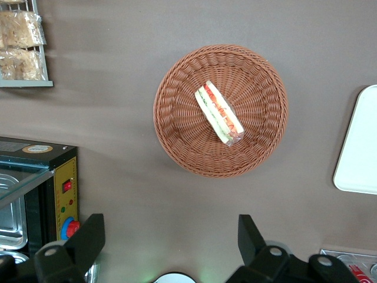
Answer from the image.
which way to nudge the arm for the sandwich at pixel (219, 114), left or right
Relative to my fingers, the sandwich at pixel (219, 114) is on my right.
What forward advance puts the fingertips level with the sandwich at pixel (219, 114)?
Depth-wise, along the approach, the sandwich at pixel (219, 114) lies in front of the fingers by 31.1 cm.
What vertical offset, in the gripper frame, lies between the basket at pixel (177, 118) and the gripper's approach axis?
In the wrist camera image, the vertical offset of the basket at pixel (177, 118) from the gripper's pointing line is 5.0 cm up.
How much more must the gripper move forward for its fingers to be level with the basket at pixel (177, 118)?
Ignoring sideways offset, the basket at pixel (177, 118) is ahead of the fingertips along the approach axis by 39.9 cm.
